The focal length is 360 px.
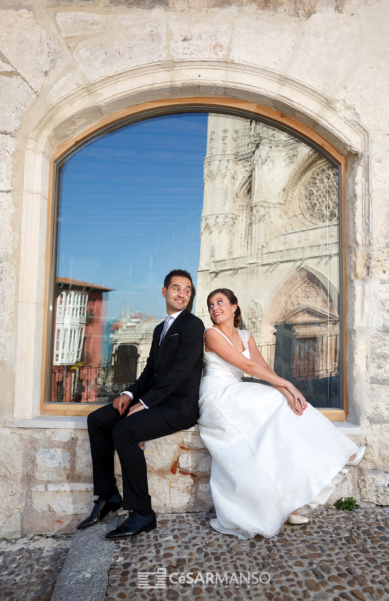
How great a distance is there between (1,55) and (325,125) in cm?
260

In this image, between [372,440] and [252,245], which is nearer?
[372,440]

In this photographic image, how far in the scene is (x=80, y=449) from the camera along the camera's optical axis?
265 centimetres

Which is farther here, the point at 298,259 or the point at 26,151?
the point at 298,259

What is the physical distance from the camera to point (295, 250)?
3.57m

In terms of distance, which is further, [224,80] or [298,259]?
[298,259]

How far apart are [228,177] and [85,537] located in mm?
3311

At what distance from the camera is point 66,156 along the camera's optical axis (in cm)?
320

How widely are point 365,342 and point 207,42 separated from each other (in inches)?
104

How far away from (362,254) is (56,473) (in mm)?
2855

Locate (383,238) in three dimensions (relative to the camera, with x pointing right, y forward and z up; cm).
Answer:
(146, 278, 48)

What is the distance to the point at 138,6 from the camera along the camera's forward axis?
2859 mm

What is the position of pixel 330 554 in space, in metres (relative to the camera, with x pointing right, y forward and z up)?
(0.77, 2.05, -1.44)

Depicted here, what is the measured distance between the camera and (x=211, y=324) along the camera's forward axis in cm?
372

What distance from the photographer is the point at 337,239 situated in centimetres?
323

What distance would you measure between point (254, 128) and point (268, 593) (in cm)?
353

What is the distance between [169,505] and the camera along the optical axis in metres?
2.62

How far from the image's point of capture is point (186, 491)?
262 cm

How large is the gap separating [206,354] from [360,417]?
50.1 inches

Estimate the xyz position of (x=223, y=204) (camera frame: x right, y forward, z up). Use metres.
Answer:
(0.31, 3.78, 1.00)

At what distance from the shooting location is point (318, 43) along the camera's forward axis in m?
2.85
